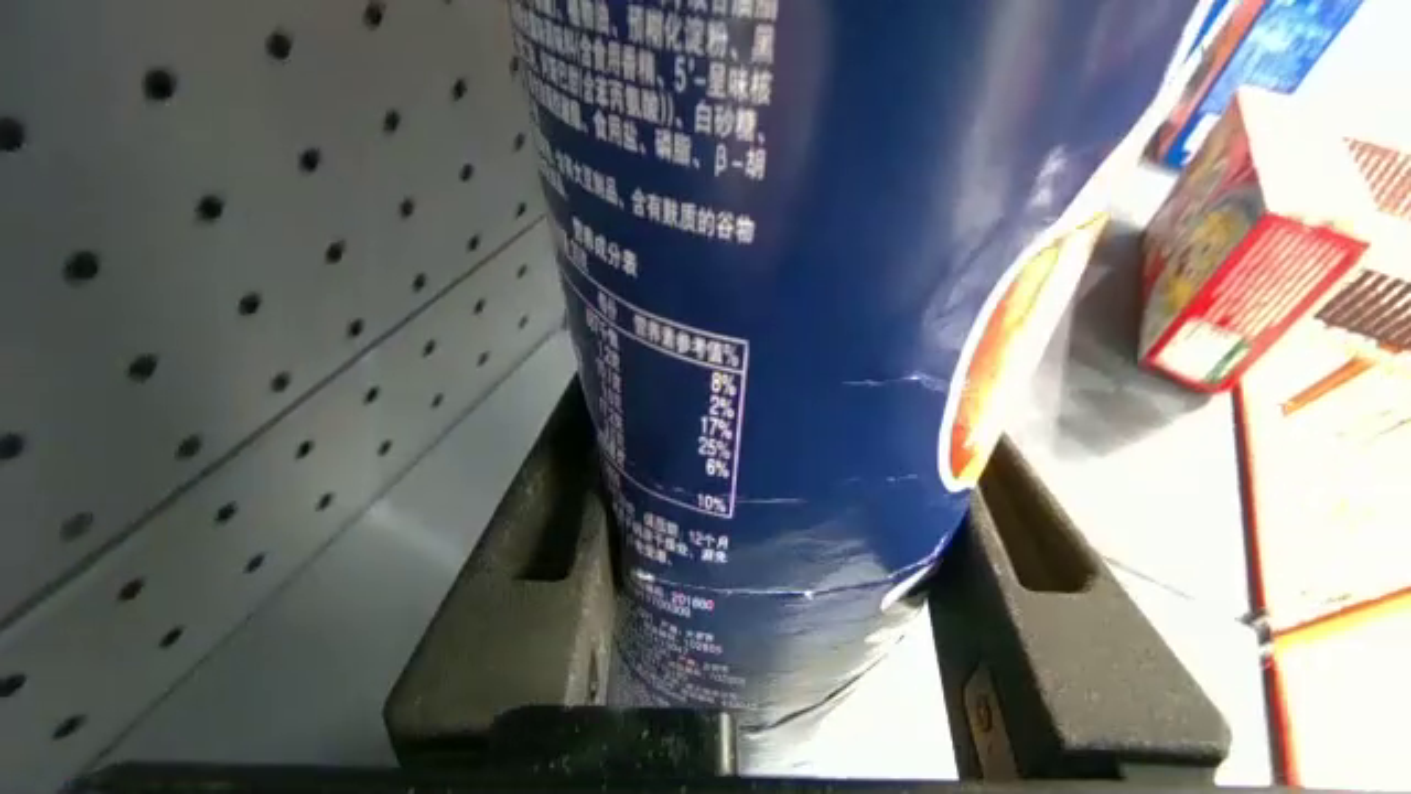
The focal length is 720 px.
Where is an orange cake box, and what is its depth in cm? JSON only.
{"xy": [1257, 239], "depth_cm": 28.6}
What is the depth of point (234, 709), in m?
0.181
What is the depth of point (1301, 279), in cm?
28.8
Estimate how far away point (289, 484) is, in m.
0.194
